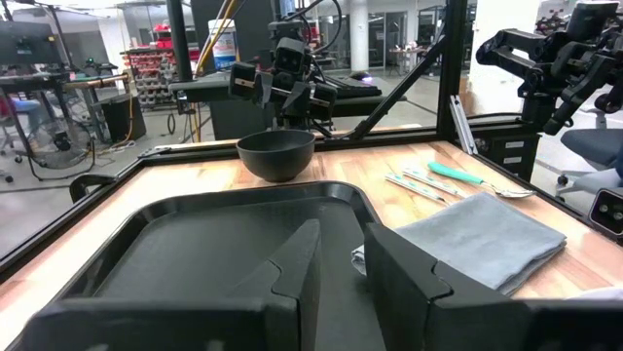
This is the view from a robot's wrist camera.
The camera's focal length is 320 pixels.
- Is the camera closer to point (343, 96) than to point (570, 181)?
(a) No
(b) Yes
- b
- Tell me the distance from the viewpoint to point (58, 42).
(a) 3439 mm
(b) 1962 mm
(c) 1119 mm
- a
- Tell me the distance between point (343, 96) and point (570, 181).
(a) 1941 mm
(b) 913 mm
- a
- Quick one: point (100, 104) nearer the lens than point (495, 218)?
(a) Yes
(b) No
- b
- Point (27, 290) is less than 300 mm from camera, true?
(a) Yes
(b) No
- b
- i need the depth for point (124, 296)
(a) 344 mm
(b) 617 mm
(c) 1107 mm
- a
